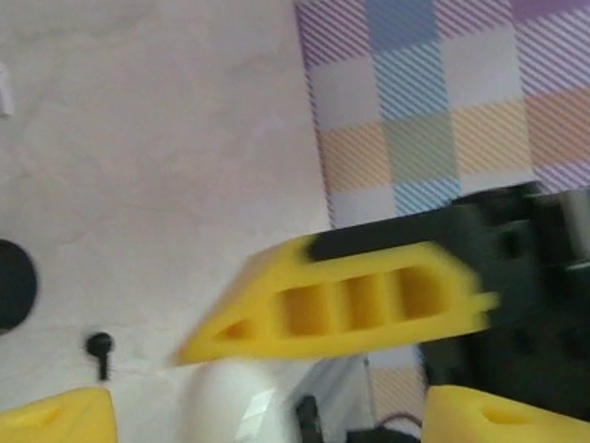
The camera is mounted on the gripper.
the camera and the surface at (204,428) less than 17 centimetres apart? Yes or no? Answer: yes
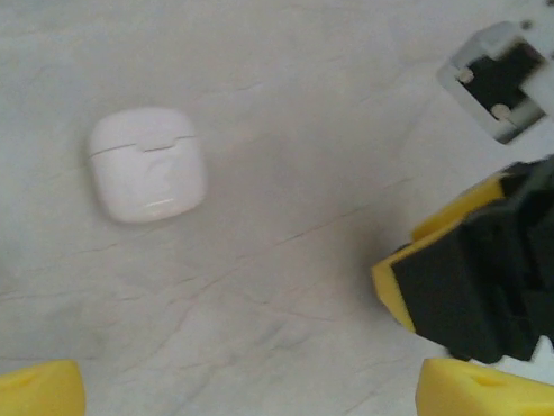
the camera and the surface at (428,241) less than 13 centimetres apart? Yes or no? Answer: no
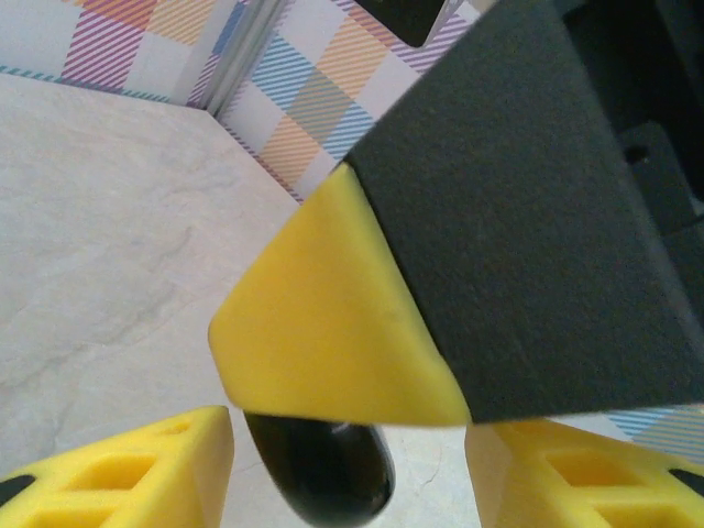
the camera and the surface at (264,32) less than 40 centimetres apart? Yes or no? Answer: no
